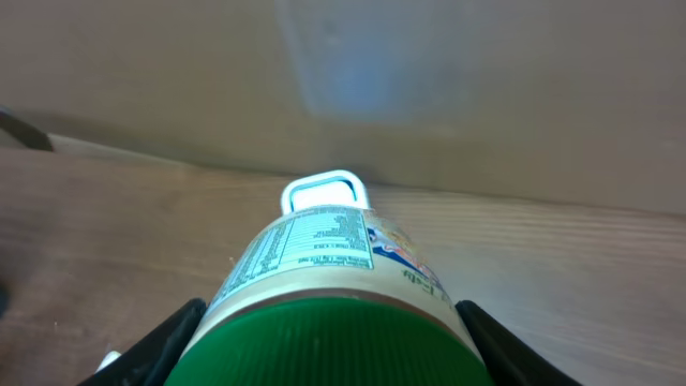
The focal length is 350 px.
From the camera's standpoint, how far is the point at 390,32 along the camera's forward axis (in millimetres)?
262

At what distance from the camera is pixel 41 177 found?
63.3 centimetres

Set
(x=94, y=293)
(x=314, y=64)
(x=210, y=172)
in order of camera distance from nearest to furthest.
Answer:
(x=314, y=64) → (x=94, y=293) → (x=210, y=172)

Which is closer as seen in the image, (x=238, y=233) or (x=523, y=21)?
(x=523, y=21)

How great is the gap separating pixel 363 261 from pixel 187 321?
0.04 m

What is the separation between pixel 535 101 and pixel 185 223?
0.46 m

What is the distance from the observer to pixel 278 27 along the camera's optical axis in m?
0.29

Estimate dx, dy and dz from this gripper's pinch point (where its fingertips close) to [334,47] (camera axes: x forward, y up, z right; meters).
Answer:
(0.194, 0.154, -0.004)

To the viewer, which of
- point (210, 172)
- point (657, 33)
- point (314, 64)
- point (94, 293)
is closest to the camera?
point (657, 33)

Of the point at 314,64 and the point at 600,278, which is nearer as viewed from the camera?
the point at 314,64

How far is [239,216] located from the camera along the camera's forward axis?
1.635ft

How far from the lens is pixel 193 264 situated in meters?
0.47

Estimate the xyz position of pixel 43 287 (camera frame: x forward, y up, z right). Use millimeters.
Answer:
(488, -137, -421)

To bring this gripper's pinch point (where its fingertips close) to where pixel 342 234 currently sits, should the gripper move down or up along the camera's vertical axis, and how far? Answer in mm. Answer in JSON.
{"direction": "up", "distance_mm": 23}

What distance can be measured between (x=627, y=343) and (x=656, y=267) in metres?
0.09

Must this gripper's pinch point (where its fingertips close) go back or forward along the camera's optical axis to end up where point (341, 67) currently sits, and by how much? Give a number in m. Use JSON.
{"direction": "forward", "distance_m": 0.208}

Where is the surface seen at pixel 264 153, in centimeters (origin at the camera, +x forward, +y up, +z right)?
(47.4, 5.1, -10.3)

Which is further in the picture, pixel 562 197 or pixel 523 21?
pixel 562 197

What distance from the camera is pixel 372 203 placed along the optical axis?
1.530 feet

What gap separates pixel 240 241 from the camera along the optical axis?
473 millimetres

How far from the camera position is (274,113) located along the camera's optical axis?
39.1 centimetres

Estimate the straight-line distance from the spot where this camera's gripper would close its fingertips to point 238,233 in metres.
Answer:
0.41

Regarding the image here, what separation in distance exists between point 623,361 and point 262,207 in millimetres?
436

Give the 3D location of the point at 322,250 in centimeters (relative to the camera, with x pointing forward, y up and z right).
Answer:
(8.3, -1.4, -0.4)

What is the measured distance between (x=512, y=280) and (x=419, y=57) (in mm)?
262

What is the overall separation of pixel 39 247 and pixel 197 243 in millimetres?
274

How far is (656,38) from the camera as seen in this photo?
0.21 metres
